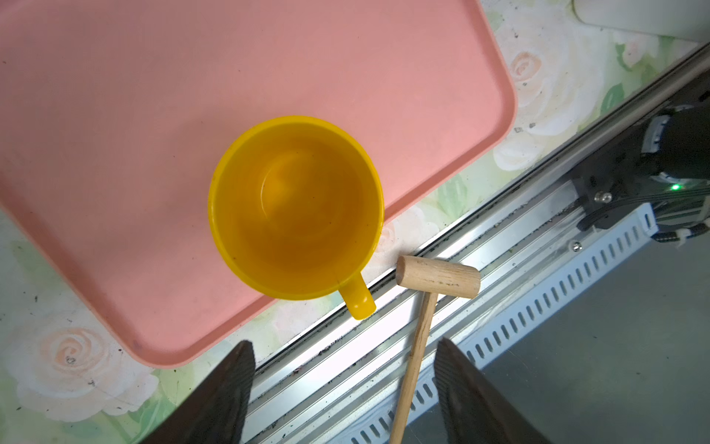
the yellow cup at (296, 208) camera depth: 20 centimeters
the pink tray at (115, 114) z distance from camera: 19 centimeters
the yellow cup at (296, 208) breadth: 8 centimeters
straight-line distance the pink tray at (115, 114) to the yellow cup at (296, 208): 15 centimeters
